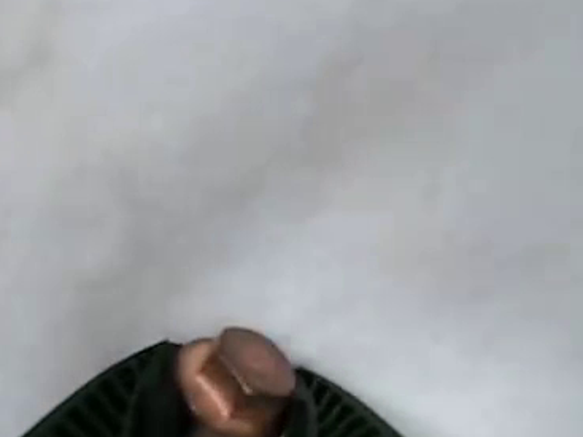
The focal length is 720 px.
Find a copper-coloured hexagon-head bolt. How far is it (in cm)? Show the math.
Position in the image: (237, 380)
Opposite edges: (192, 409), (291, 367)
Size in the image = √((291 - 192)² + (409 - 367)²) = 108 px
True size ≈ 1.7 cm
Distance from the camera = focal length · true size / size in the image = 720 · 1.7 / 108 = 11.3 cm
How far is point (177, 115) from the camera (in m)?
0.104
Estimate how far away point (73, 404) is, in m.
0.109
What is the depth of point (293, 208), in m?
0.106
